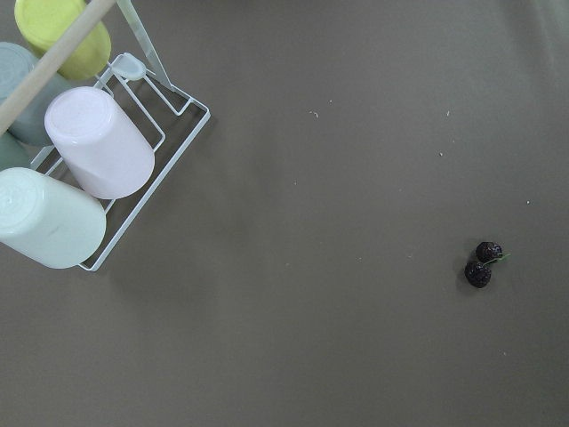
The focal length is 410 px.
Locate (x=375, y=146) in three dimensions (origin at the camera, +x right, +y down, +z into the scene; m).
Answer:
(0.110, -0.084, 0.501)

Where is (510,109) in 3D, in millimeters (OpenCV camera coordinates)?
(283, -133, 518)

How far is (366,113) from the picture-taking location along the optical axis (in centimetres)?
50.9

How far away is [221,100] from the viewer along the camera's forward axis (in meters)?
0.504

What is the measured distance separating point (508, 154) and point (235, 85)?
34.5cm

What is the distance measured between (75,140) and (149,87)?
0.204 m

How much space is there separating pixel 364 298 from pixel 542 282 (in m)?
0.210

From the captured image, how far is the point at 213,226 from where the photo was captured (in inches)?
18.67

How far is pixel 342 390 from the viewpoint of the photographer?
0.446m

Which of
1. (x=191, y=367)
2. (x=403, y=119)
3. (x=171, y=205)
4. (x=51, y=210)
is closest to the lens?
(x=51, y=210)

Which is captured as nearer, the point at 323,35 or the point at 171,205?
the point at 171,205

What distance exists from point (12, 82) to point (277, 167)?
0.885ft

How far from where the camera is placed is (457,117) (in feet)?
1.683

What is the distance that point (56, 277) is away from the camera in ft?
1.495

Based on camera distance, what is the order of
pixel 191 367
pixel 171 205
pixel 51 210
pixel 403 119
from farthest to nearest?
pixel 403 119 → pixel 171 205 → pixel 191 367 → pixel 51 210

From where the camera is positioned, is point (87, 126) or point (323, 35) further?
point (323, 35)

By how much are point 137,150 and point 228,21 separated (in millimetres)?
250

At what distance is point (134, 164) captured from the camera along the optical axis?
0.373 metres

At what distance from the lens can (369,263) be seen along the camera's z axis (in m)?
0.474

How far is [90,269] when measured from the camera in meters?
0.456

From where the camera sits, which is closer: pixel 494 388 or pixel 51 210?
pixel 51 210

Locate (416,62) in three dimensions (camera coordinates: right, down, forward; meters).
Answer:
(0.167, -0.195, 0.525)

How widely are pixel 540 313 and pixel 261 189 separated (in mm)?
349
